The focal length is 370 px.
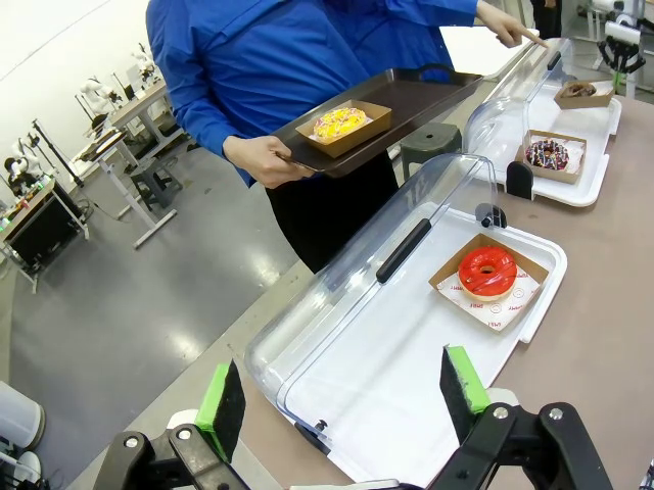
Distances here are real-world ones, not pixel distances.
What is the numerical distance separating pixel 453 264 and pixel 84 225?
4.41m

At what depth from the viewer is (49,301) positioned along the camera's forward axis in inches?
116.44

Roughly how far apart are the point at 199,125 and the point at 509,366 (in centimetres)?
68.9

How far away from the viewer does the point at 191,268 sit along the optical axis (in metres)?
2.42

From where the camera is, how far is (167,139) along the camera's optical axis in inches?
167.48

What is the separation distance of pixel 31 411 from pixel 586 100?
319.6 centimetres

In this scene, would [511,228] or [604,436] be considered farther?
[511,228]

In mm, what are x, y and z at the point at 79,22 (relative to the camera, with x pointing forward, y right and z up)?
(3591, -3427, 3142)

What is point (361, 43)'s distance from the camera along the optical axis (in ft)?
2.52

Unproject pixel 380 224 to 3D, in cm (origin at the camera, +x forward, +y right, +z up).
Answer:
(46.6, 7.0, 3.2)

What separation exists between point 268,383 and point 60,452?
2355 mm

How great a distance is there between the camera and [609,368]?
0.38 metres

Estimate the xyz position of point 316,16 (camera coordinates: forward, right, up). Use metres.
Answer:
(0.660, -0.020, 0.480)

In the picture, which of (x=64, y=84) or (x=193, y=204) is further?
(x=64, y=84)

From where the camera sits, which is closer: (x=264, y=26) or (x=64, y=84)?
(x=264, y=26)

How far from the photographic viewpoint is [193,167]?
3639 mm

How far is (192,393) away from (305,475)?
145.2 cm

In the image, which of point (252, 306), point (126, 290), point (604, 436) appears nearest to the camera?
point (604, 436)

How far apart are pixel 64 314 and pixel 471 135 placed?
340.0cm

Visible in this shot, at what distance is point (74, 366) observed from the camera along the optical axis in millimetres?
2164

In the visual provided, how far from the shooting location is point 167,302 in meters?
2.27

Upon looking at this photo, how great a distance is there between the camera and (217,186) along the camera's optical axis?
3128mm

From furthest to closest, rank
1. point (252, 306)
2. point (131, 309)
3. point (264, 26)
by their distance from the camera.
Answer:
point (131, 309), point (252, 306), point (264, 26)
